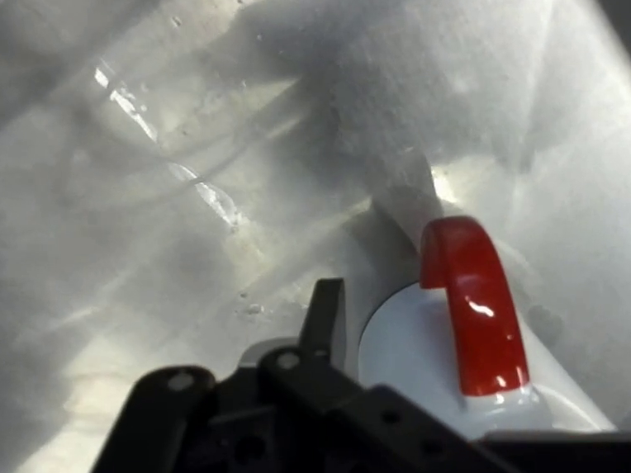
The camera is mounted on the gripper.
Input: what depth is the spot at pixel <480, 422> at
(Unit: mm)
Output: approximately 149 millimeters
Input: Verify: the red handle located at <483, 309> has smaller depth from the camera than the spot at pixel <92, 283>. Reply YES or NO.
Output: YES
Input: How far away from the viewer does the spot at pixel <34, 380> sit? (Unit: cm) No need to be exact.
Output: approximately 26 centimeters
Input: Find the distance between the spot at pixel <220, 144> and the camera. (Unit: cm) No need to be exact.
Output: approximately 23 centimeters
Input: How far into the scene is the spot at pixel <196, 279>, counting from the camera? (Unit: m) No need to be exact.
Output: approximately 0.25 meters
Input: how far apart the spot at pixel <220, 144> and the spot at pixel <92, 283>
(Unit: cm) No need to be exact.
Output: approximately 8 centimeters
